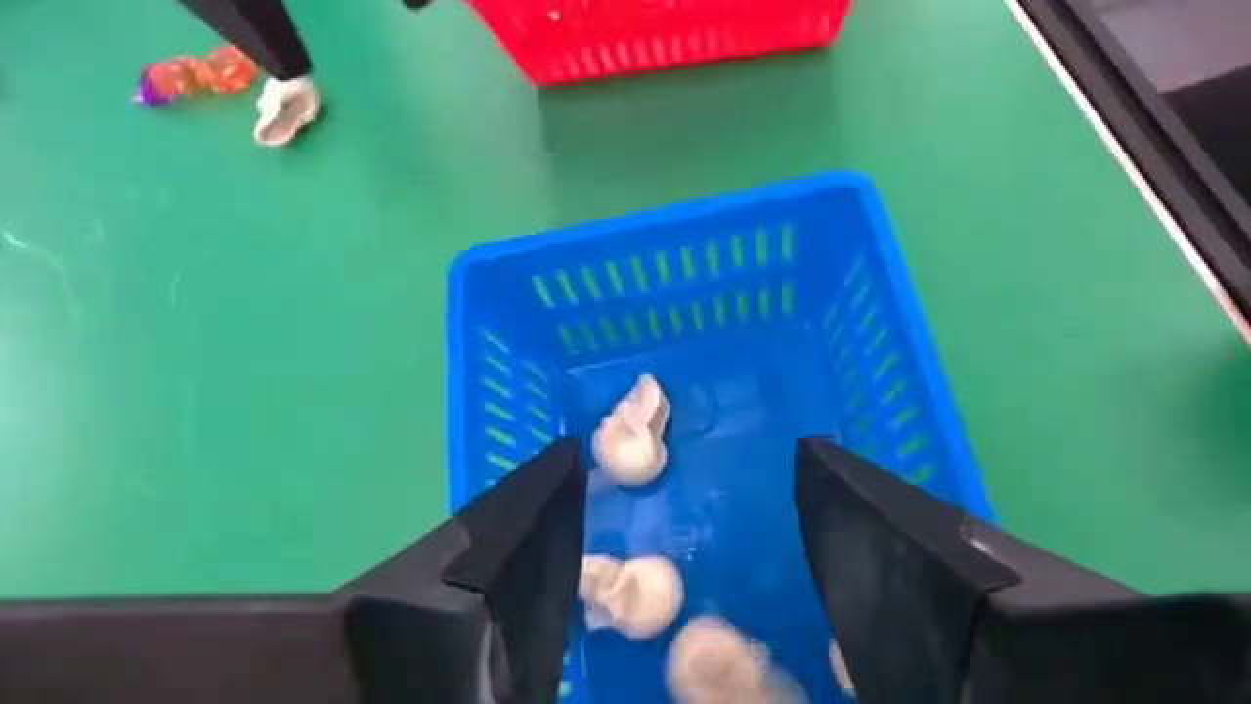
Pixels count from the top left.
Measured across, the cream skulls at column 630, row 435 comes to 2.8 cm.
